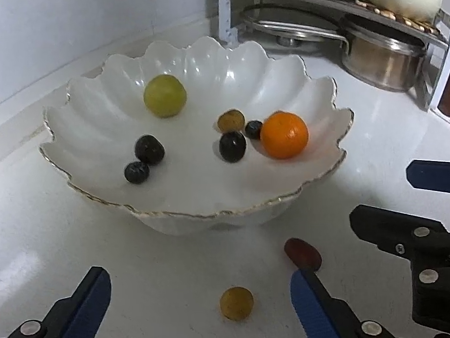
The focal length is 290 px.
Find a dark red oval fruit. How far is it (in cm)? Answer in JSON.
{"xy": [300, 251], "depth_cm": 19.8}
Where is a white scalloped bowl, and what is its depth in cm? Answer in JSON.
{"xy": [194, 190], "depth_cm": 24.8}
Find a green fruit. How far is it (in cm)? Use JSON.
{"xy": [166, 95], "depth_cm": 28.7}
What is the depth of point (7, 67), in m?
0.269
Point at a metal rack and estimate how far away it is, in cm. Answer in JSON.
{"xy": [344, 1], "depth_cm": 33.0}
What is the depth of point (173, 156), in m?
0.277
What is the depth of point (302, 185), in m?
0.177
